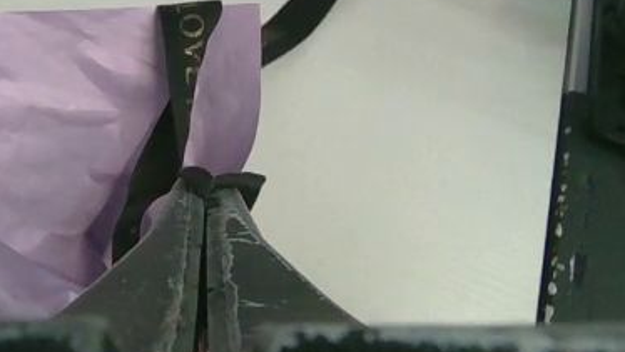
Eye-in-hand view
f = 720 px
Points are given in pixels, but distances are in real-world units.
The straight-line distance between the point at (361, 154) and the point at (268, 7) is 10.7 cm.
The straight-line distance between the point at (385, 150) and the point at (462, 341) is 34.6 cm.
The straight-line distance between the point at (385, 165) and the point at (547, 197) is 8.7 cm.
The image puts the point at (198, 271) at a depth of 9.8 cm.
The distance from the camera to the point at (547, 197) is 39.3 cm.
